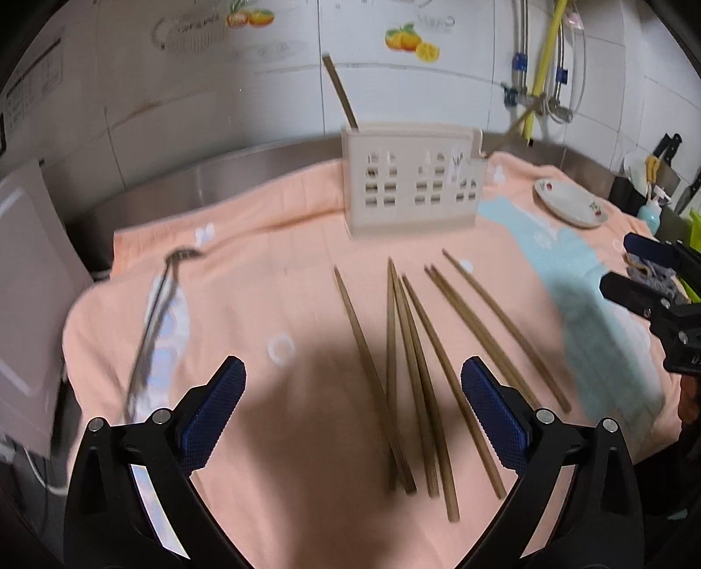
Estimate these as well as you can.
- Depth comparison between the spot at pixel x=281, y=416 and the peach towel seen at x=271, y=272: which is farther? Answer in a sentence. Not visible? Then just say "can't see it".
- That would be the peach towel seen at x=271, y=272.
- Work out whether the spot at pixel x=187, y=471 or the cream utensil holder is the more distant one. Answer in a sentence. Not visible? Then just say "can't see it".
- The cream utensil holder sits farther back.
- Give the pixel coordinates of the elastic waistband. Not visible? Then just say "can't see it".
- can't see it
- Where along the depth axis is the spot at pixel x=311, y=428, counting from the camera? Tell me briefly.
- 6.9 inches.
